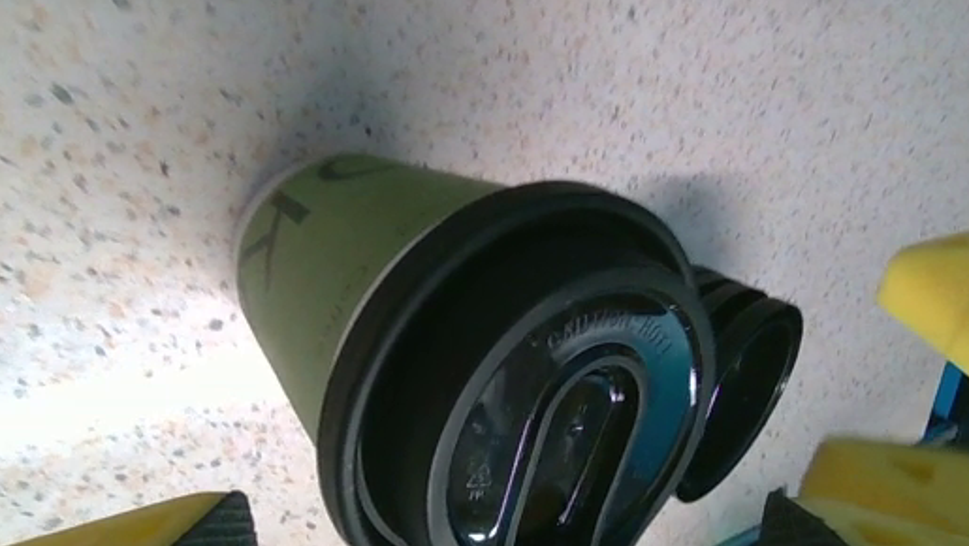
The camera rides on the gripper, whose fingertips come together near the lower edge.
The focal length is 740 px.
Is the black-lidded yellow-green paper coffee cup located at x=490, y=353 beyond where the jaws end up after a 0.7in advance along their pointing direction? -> yes
